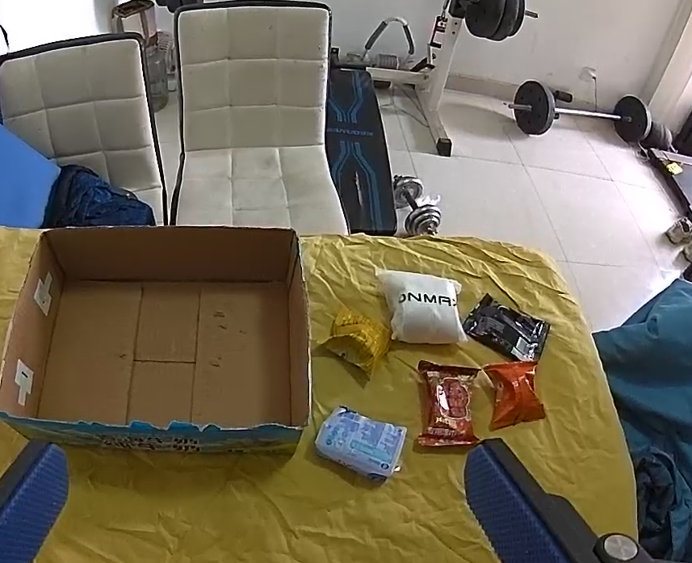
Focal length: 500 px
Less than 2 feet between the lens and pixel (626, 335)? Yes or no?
no
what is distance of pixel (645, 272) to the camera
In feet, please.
Around 6.4 feet.
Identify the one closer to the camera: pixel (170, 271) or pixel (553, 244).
Pixel (170, 271) is nearer the lens.
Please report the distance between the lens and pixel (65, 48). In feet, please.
Close to 2.8 feet.
